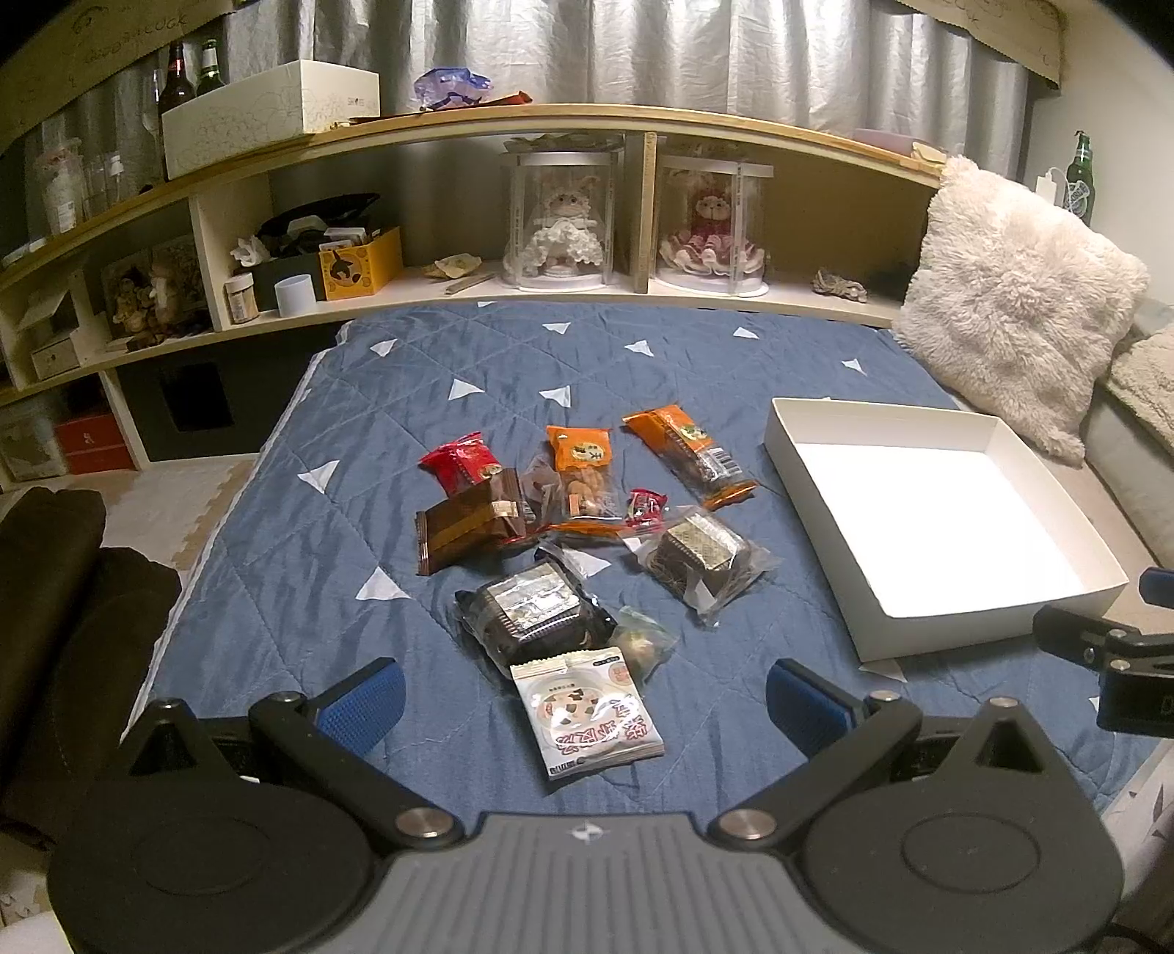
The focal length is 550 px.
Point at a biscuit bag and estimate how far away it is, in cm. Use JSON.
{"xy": [703, 465], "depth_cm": 46.7}
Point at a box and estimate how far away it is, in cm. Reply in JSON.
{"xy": [939, 528], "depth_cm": 44.1}
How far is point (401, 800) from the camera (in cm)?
6.5
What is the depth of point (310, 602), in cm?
34.6
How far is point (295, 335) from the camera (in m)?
0.777
